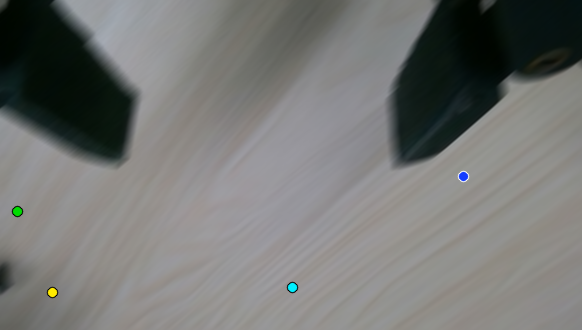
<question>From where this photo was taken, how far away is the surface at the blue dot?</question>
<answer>approx. 0.193 m</answer>
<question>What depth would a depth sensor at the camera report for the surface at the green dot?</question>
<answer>approx. 0.205 m</answer>
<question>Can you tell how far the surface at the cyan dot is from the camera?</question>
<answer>approx. 0.232 m</answer>
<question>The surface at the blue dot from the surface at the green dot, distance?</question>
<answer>approx. 0.273 m</answer>
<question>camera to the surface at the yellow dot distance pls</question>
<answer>approx. 0.235 m</answer>
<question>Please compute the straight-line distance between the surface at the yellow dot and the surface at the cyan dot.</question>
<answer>approx. 0.172 m</answer>
